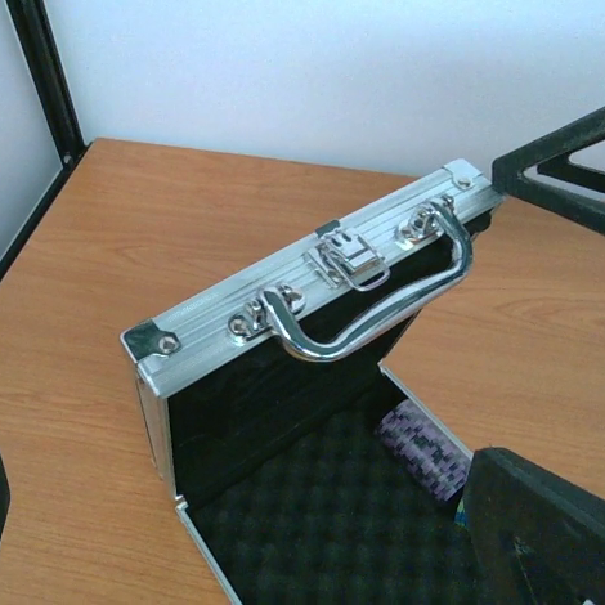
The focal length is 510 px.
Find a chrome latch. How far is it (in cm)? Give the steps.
Location: (345, 258)
Edges: (322, 235), (374, 288)
Apparent size = √((374 - 322)² + (288 - 235)²) = 74 px
True size ≈ 3.3 cm
Depth = focal length × true size / apparent size = 510 × 3.3 / 74 = 22.7 cm
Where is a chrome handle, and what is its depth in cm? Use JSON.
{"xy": [406, 301], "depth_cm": 20.1}
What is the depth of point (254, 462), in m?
0.37
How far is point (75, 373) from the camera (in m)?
0.46
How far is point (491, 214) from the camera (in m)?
0.26
